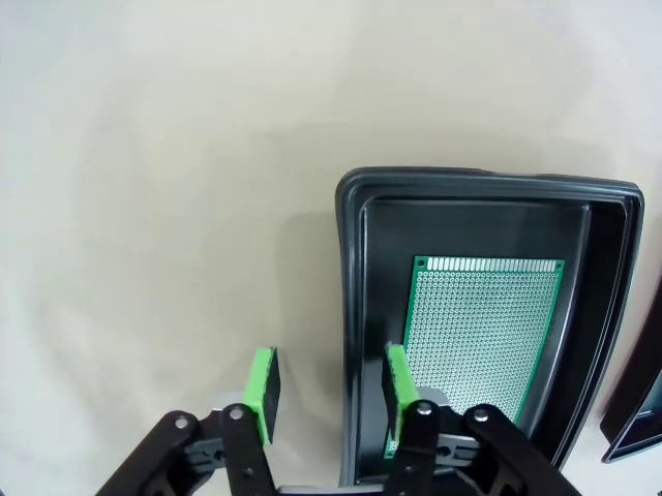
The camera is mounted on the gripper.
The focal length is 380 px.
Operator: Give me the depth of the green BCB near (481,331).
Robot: 16.8 cm.
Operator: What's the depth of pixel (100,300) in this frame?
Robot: 15.4 cm.
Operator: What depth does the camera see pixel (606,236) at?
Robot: 14.1 cm.
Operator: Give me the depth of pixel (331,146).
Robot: 14.1 cm.
